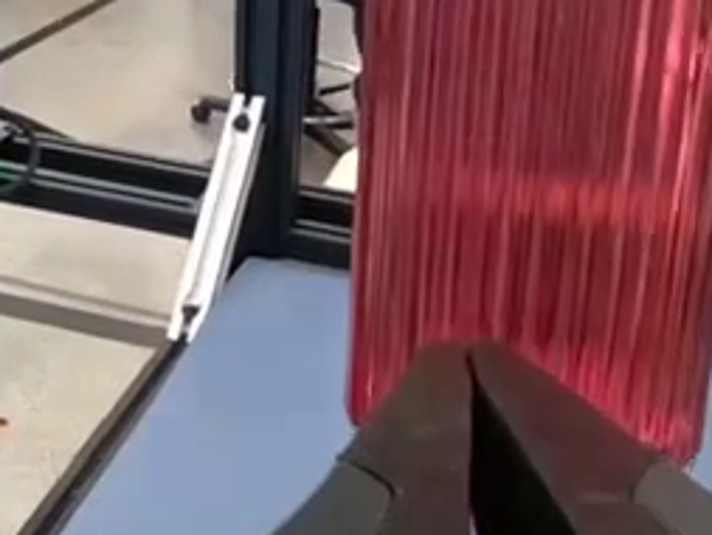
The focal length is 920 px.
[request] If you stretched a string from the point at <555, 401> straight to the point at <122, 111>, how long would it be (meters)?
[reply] The distance is about 2.843 meters.
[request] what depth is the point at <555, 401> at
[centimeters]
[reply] Approximately 8.8 centimeters.
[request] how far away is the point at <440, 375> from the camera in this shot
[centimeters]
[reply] 9.5 centimeters, roughly.
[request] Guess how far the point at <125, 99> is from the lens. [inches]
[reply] Close to 112.5 inches.
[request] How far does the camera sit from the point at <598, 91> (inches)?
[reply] 4.6 inches, roughly.
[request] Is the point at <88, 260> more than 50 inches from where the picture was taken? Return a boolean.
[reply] True
